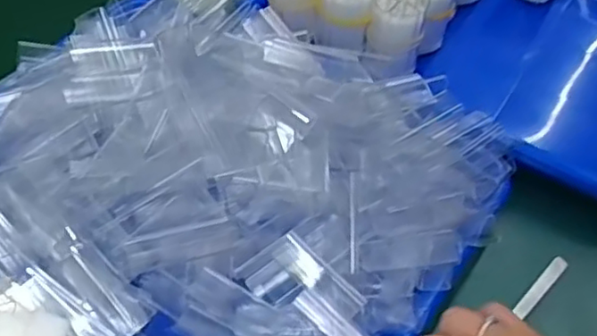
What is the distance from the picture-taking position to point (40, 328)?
0.961 ft

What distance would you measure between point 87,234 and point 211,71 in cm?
12.6

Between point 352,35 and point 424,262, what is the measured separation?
0.20 metres

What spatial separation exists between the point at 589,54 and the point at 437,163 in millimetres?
282

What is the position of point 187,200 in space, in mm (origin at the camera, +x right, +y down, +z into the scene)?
(-65, 20, 386)

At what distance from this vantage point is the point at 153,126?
0.40 m

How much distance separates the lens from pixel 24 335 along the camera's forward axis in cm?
28.8

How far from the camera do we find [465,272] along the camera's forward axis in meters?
0.41

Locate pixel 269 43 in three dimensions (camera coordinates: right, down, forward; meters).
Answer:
(-0.018, -0.078, 0.421)

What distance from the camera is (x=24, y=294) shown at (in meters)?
0.34

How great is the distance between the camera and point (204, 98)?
0.41 meters

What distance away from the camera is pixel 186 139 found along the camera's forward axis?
15.69 inches

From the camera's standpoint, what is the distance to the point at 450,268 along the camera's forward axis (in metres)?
0.36

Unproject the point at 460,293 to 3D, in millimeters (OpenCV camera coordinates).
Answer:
(101, 78, 404)

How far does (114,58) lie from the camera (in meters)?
0.42

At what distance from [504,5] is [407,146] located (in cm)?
26.3

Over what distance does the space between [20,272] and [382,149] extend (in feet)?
0.71
